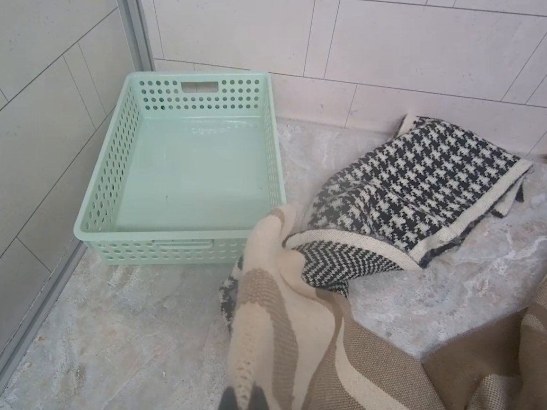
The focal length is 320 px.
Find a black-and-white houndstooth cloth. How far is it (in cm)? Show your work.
Position in the image: (416, 184)
Edge pixels: (372, 151), (438, 254)
Size in pixels = √((438 - 372)² + (254 - 151)²) = 122 px
True size ≈ 17.2 cm
Distance from the camera = focal length · true size / size in pixels = 320 · 17.2 / 122 = 45.1 cm
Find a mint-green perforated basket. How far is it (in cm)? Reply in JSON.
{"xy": [98, 174], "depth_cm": 41.4}
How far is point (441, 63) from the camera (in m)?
0.499
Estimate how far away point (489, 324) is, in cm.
37.6
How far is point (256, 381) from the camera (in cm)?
8.8
